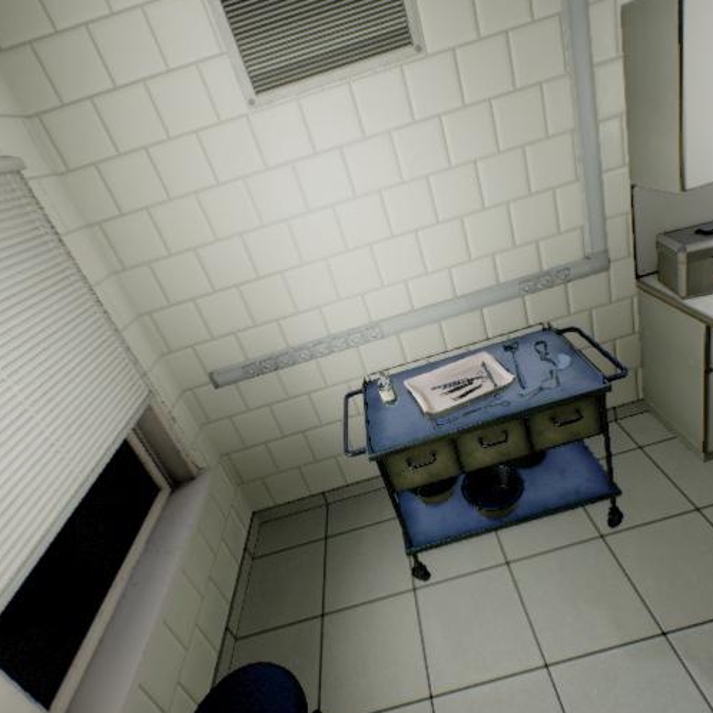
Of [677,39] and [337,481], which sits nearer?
[677,39]

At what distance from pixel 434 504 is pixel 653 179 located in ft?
6.50

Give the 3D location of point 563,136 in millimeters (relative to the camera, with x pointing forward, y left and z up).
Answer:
(2172, -1037, 1101)

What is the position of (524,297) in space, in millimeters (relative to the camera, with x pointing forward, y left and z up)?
(2550, -971, 345)

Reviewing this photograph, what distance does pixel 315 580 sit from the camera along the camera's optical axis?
105 inches

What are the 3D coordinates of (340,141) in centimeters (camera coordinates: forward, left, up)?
(218, 7, 104)

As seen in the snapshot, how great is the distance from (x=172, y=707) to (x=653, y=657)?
1.95 metres

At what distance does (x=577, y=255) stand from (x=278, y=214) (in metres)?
1.64

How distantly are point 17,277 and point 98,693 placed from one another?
4.87 ft

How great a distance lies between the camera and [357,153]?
2.20 meters

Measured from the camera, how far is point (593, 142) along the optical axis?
2.15 m

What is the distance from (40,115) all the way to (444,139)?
1.84m

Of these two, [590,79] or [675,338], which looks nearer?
[590,79]

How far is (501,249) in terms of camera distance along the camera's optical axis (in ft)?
7.96

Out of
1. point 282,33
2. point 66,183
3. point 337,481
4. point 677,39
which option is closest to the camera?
point 677,39

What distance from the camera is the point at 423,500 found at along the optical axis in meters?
2.49

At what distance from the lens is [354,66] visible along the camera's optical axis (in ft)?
6.64

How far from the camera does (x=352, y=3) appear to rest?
1.92m

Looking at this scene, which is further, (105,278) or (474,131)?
(105,278)

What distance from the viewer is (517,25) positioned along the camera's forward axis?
1961 mm

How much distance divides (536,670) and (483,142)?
2.38 m

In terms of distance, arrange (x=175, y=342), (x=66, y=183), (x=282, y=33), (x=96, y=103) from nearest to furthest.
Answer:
(x=282, y=33) → (x=96, y=103) → (x=66, y=183) → (x=175, y=342)

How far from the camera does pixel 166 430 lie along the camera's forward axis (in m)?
2.46
